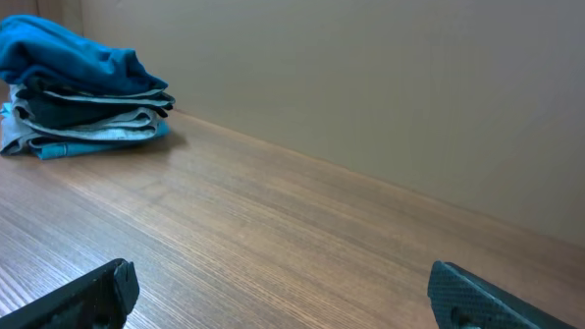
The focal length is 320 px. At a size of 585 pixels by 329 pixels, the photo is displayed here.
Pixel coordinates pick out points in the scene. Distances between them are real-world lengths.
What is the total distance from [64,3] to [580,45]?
1.09 metres

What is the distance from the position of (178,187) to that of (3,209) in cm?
21.0

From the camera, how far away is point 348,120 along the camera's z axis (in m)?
0.61

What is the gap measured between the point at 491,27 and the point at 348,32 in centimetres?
21.3

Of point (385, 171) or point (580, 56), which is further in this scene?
point (385, 171)

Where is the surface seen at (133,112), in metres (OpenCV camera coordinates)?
(-0.281, -0.092, 0.553)

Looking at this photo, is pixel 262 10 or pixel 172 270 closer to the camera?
pixel 172 270

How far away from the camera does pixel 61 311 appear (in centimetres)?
6.4

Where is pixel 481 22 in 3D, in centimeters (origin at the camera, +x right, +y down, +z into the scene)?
(27.5, -20.7, 46.3)

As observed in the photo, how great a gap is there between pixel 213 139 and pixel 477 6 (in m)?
0.52

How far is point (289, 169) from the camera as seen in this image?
0.60m

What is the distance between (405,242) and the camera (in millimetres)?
452

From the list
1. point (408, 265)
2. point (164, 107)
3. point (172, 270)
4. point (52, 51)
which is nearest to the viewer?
point (172, 270)

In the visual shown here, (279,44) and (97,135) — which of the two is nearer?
(97,135)

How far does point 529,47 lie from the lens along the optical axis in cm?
44.8

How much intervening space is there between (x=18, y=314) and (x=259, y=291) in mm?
293

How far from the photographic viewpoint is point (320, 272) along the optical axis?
0.37 metres

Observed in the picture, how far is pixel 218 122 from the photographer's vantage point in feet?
2.52

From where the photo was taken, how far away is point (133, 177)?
0.49 metres

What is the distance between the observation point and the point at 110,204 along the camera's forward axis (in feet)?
1.39

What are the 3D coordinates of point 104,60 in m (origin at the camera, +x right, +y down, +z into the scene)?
(-0.320, -0.177, 0.527)

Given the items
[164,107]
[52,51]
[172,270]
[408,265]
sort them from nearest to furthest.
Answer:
[172,270] < [408,265] < [52,51] < [164,107]

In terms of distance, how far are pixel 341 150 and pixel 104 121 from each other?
0.43 m
